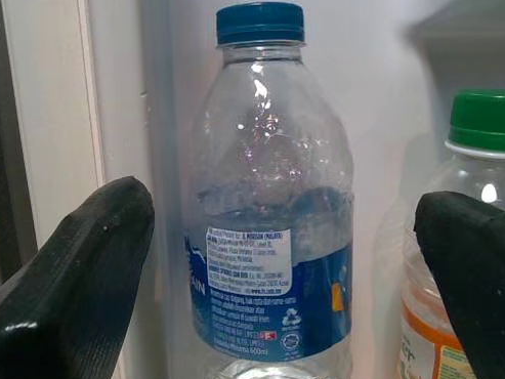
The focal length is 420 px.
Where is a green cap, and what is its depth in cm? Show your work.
Position in the image: (491, 119)
Endpoints: (494, 150), (498, 91)
Span in pixels = √((498 - 494)² + (150 - 91)²) = 59 px
Real span ≈ 1.9 cm
Distance from the camera = focal length · real span / span in pixels = 420 · 1.9 / 59 = 13.5 cm
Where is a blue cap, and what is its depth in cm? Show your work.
Position in the image: (254, 22)
Endpoints: (217, 25), (302, 20)
Span in pixels = √((302 - 217)² + (25 - 20)²) = 85 px
Real span ≈ 2.7 cm
Distance from the camera = focal length · real span / span in pixels = 420 · 2.7 / 85 = 13.3 cm
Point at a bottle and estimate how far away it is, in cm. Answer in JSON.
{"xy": [269, 235], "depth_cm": 13.3}
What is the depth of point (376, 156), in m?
0.18
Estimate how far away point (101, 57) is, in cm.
11.3
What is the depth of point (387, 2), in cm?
17.0
